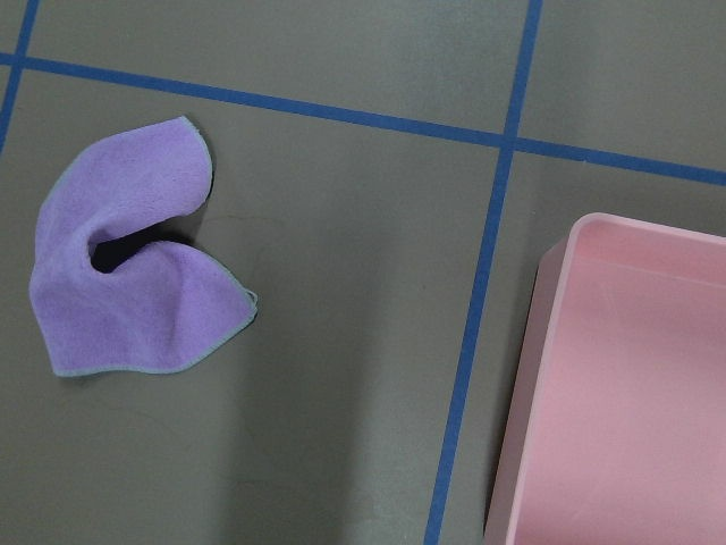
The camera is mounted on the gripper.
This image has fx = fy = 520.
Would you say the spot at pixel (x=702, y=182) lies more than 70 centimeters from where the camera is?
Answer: nope
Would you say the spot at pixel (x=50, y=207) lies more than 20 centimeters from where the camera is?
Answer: yep
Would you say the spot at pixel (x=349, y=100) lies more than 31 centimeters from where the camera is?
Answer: yep
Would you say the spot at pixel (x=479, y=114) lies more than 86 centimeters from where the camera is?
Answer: nope
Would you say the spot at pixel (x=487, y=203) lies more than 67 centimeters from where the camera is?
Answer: nope
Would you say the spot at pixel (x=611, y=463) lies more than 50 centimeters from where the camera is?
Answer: nope
